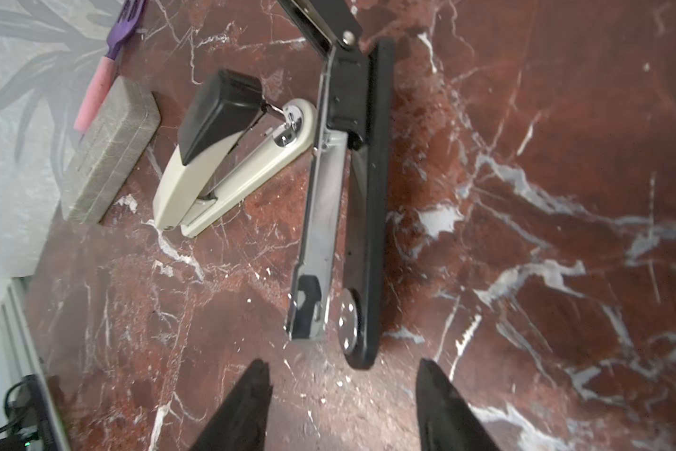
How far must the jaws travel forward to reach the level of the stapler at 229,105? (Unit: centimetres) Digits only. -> 11.5
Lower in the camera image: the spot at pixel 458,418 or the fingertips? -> the spot at pixel 458,418
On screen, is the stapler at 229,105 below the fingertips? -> no
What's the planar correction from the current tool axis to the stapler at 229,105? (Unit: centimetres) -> 5.8 left, then 4.8 up
